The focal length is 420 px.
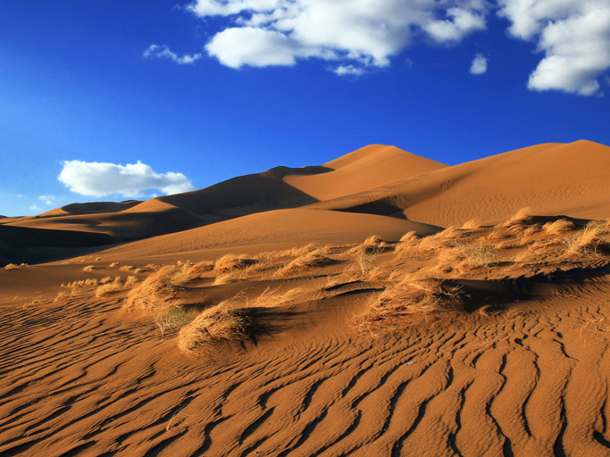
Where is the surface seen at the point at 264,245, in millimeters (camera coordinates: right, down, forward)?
(-2380, 985, 24998)

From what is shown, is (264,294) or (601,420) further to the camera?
(264,294)

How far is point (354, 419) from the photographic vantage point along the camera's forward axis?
10.4 feet

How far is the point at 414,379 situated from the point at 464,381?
16.6 inches

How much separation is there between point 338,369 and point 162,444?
5.79ft

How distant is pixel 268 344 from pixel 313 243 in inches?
729

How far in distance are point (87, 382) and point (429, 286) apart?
451 cm

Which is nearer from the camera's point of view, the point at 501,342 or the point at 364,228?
the point at 501,342

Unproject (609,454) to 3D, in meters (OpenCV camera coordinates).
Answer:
(1.79, 1.33, 2.46)

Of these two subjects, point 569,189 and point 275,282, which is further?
point 569,189

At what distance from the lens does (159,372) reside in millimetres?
4722

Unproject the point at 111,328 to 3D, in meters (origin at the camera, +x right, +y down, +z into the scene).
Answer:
(-3.38, 1.74, 7.39)

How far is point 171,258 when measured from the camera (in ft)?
74.9

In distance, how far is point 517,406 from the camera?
3091 mm

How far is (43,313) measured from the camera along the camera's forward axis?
372 inches

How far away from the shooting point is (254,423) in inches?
130

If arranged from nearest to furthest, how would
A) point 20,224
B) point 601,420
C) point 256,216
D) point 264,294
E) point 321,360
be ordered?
point 601,420 < point 321,360 < point 264,294 < point 256,216 < point 20,224

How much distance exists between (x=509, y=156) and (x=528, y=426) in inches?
2375

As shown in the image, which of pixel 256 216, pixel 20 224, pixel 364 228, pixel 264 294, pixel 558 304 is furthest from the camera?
pixel 20 224

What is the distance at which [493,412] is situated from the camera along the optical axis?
3.04 metres

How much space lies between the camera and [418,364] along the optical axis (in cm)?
410

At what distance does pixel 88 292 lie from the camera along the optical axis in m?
12.6

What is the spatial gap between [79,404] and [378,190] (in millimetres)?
50014
